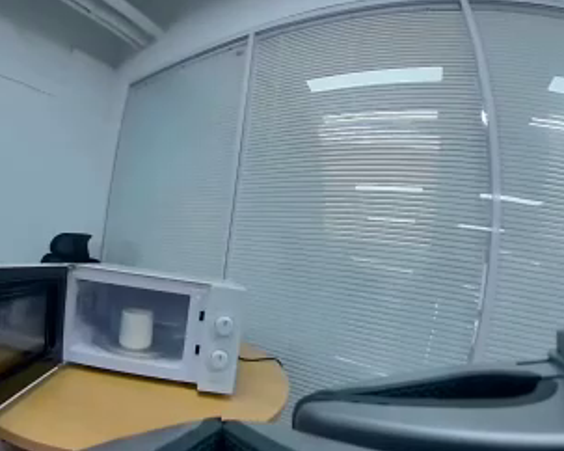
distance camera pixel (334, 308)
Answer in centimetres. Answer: 113.6cm.
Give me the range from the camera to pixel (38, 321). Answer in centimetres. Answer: 41.7cm.
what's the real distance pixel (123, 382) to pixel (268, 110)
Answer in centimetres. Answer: 137.4cm.
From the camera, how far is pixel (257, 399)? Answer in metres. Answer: 0.592m.
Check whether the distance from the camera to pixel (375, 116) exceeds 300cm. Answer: No.
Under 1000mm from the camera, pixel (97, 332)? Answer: Yes.
